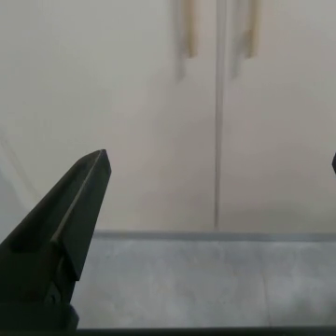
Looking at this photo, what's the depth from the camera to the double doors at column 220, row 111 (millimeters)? It's roughly 481 mm from the lens.
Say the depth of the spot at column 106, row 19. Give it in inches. 16.0 in from the camera.
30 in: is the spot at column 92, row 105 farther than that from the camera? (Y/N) N
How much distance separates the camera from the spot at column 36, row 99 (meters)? About 0.506 m.
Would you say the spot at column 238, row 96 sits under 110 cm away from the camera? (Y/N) Y
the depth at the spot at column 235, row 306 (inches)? Its depth is about 27.2 in.
